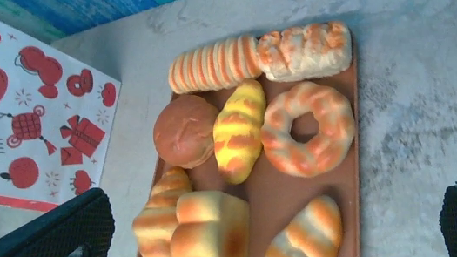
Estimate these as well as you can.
What is the forward (approach-axis) distance from the jaw tips to the small loaf @ (x=300, y=256)?
Roughly 127 mm.

In the gripper frame, how far must I translate up or down so I'm aligned with the small loaf @ (x=300, y=256)?
Down by 196 mm.

how far is the croissant @ (x=155, y=225) away from the gripper tips
Roughly 324 mm.

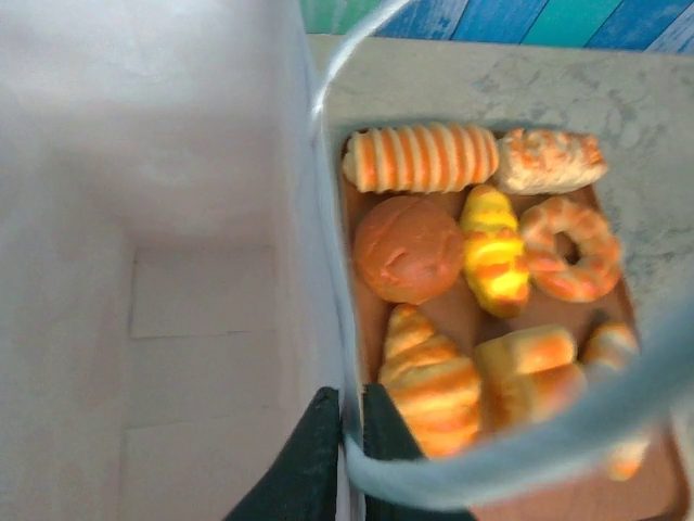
What is the forward (approach-axis) distance from the jaw tips to the tray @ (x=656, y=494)?
Roughly 159 mm.

In the gripper frame, how far must I translate up or down so I'm aligned with the tray?
Down by 266 mm.

how far is the striped loaf @ (x=435, y=156) away from the gripper tips
Roughly 318 mm.

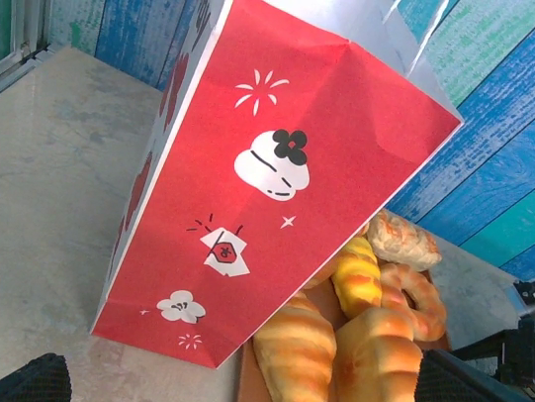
What is the forward (approach-axis) distance from the jaw tips to the paper bag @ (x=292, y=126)?
Roughly 114 mm.

In the gripper frame, how far must I translate up or down so I'm aligned with the paper bag?
Up by 38 mm.

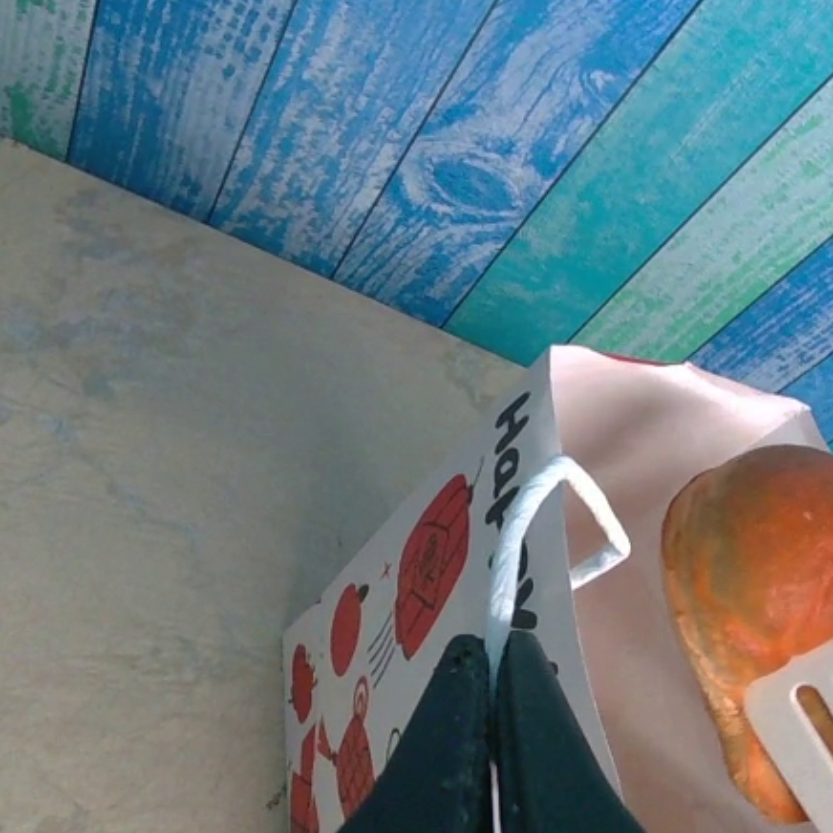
What is the forward (approach-axis) distance from the jaw tips to the paper bag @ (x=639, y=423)?
Roughly 149 mm.

